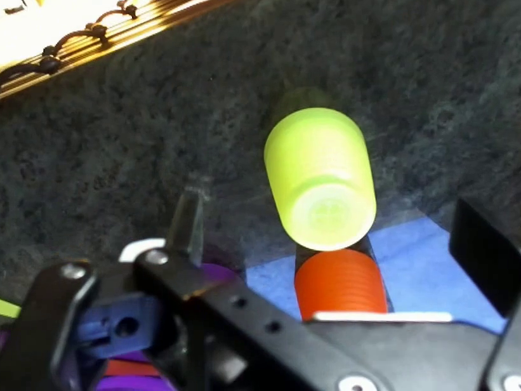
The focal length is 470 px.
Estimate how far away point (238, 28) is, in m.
0.312
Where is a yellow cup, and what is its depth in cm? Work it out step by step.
Pixel: (317, 158)
Edge pixels: (271, 190), (370, 168)
Apparent span = sqrt((370 - 271)^2 + (190 - 168)^2) = 101 px
Actual span: about 6.3 cm
Distance from the camera = focal length * actual span / apparent span = 470 * 6.3 / 101 = 29.3 cm
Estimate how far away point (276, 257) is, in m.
0.396
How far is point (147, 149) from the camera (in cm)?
35.4
